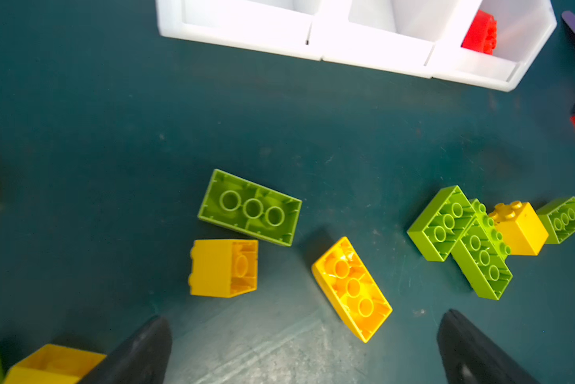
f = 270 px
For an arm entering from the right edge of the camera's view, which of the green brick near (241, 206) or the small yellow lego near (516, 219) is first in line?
the small yellow lego
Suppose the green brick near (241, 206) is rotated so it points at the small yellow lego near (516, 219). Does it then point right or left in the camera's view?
right
